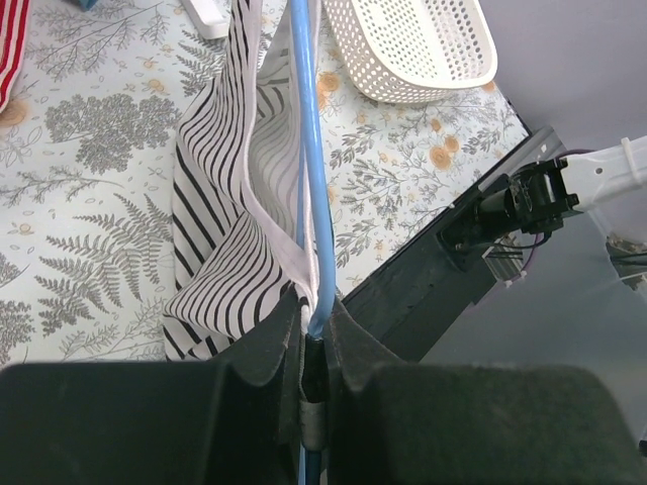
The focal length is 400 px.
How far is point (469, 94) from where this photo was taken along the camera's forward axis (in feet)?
2.207

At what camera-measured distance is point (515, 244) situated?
0.615m

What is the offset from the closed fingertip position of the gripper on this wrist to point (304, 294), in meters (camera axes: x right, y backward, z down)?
(-0.002, 0.022, -0.003)

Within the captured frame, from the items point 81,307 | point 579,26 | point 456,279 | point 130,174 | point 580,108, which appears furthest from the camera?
point 580,108

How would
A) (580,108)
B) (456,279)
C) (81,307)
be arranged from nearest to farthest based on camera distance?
(81,307) < (456,279) < (580,108)

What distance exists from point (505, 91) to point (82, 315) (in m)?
0.793

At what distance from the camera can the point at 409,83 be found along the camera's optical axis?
1.612ft

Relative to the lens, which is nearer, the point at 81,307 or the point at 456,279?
the point at 81,307

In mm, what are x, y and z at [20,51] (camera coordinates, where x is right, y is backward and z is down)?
(-289, -384, -191)

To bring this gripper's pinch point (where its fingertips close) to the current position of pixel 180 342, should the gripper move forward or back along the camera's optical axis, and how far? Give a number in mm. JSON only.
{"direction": "forward", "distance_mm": 231}

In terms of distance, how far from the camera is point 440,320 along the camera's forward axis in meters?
0.529

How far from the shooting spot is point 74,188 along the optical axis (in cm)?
38.0

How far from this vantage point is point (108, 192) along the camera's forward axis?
0.392 metres

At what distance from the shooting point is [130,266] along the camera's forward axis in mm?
385

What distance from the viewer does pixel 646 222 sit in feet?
2.321

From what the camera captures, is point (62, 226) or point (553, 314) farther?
point (553, 314)

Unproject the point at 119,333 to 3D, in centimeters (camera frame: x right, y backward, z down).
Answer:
(-18.2, -36.7, 8.2)

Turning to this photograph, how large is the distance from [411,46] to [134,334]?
0.582 meters

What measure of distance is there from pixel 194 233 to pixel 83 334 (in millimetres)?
138

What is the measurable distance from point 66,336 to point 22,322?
36mm

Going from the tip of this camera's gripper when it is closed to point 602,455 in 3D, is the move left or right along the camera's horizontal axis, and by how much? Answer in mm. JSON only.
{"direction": "right", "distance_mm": 23}

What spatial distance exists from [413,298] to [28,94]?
483 mm

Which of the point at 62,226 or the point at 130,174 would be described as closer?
the point at 62,226

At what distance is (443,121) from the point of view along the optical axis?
628 mm

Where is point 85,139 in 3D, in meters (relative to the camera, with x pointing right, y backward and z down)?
(-0.231, -0.395, -0.107)

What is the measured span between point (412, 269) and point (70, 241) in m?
0.397

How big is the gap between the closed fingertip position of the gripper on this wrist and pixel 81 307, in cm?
30.1
